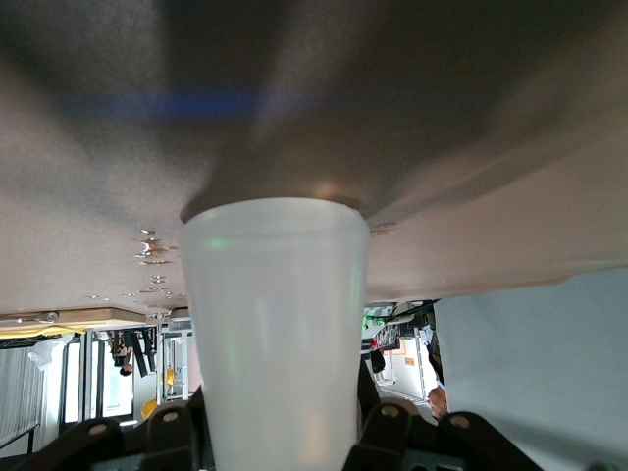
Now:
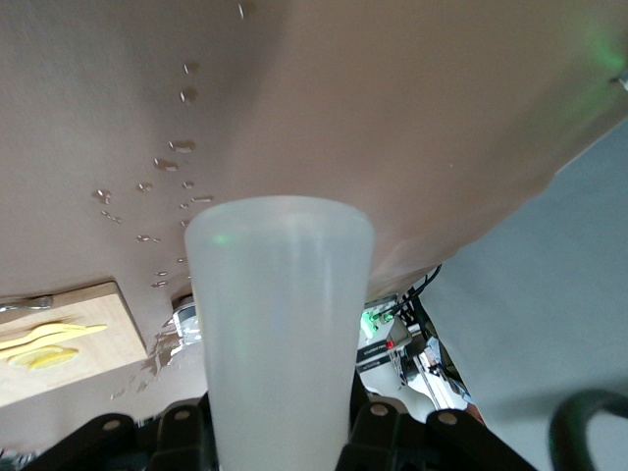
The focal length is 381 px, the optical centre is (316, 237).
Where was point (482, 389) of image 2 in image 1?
[457, 389]
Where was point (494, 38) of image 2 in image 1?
[478, 257]
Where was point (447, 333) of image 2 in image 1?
[445, 330]
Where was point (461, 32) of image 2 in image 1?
[439, 258]
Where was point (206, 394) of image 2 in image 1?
on the gripper
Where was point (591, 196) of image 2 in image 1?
out of view
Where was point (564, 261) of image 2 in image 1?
[576, 317]
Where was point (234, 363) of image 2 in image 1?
moved
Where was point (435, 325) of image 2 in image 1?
[436, 317]
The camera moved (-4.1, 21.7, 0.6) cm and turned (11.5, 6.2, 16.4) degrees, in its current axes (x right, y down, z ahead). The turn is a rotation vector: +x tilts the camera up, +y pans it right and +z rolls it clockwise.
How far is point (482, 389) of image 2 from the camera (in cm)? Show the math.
In image 1: (457, 389)
Lens distortion: small
Corrected for the turn = (457, 389) rotated by (-11.5, -6.2, -16.4) degrees = (473, 432)
Parallax in y = 432 − 389 = 43 px
Pixels from centre = 432 − 237 = 195 px
Depth = (focal length × move down − pixels from centre × move ahead) / parallax = (381 × 21.7 − 195 × 0.6) / 43 = (8267.7 − 117) / 43 = 8150.7 / 43 = 189.6 cm
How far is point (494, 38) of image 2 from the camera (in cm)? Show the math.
In image 1: (478, 257)
Lens distortion: small
Corrected for the turn = (478, 257) rotated by (-11.5, -6.2, -16.4) degrees = (444, 292)
Parallax in y = 292 − 38 = 254 px
Pixels from centre = 292 − 237 = 55 px
Depth = (focal length × move down − pixels from centre × move ahead) / parallax = (381 × 21.7 − 55 × 0.6) / 254 = (8267.7 − 33) / 254 = 8234.7 / 254 = 32.4 cm
